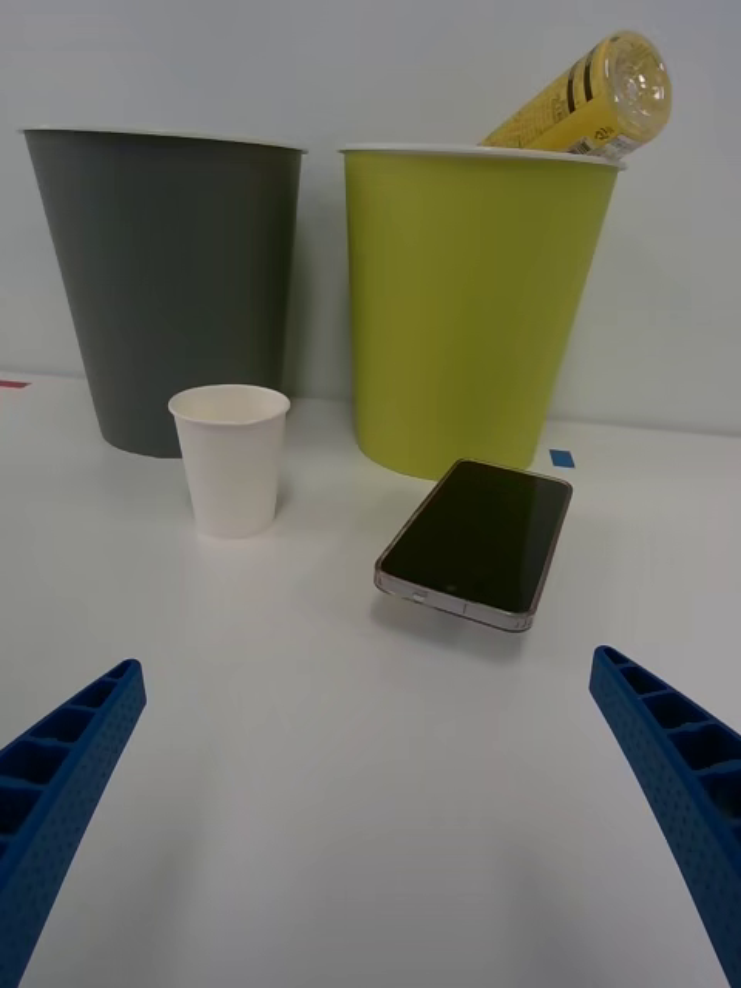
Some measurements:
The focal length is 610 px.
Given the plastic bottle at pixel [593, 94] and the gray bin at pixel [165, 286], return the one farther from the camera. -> The gray bin.
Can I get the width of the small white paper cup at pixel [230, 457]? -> 6.0 cm.
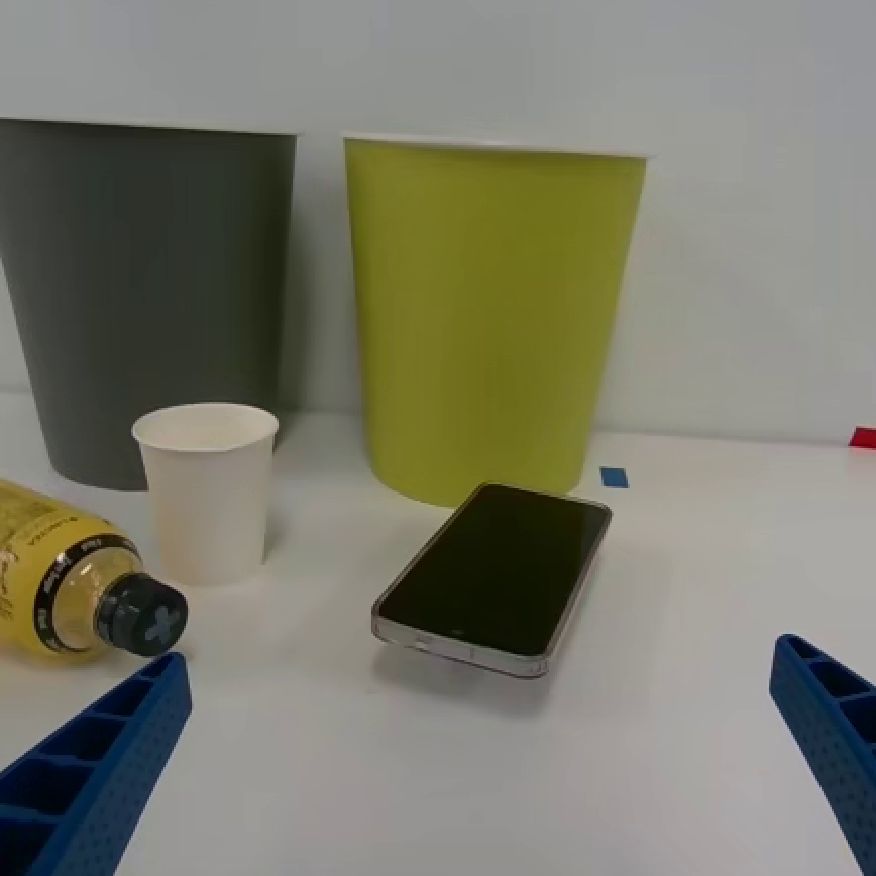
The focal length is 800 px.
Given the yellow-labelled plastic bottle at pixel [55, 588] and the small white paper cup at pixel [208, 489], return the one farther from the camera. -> The small white paper cup.
